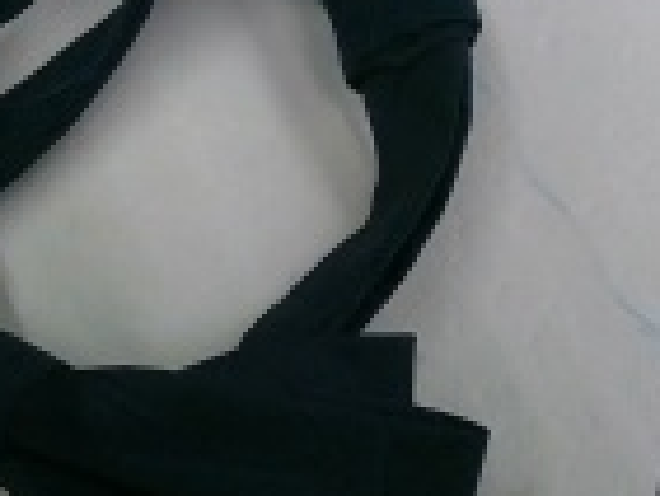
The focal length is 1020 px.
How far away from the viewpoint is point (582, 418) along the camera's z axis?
0.455 feet

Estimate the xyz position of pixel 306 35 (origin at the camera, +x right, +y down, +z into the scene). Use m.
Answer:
(-0.004, -0.032, 0.157)

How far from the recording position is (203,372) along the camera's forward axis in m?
0.11

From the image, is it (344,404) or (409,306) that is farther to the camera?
(409,306)

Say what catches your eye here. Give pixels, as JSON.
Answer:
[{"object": "navy bow tie", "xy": [198, 484]}]

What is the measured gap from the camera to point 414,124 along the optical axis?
0.14m

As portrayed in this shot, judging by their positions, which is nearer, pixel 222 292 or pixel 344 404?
pixel 344 404

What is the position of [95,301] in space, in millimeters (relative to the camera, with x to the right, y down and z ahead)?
(-33, 8, 142)

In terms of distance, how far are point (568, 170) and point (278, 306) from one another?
0.04 meters

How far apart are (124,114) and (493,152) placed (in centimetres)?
5.4

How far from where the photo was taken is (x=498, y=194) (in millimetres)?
149

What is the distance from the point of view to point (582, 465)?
13.7cm

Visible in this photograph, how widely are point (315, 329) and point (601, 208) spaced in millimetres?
44

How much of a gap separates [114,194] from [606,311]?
0.231 feet

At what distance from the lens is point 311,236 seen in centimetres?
14.6

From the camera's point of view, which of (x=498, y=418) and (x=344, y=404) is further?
(x=498, y=418)

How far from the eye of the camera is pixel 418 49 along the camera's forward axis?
141mm

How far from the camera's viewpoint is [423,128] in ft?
0.47
